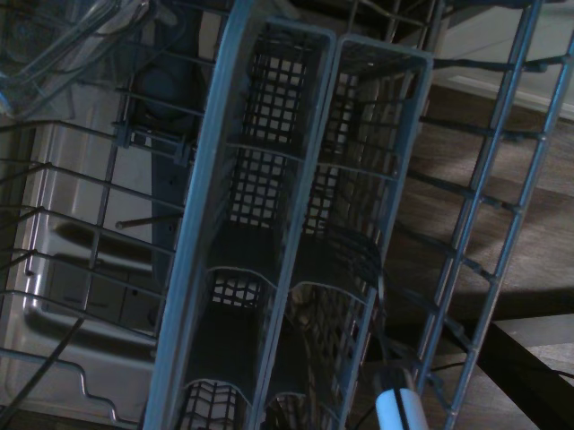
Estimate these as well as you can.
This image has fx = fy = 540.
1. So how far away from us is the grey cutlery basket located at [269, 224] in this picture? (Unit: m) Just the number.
0.375
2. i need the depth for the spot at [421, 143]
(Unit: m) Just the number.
1.027
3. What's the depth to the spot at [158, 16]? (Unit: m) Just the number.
0.315
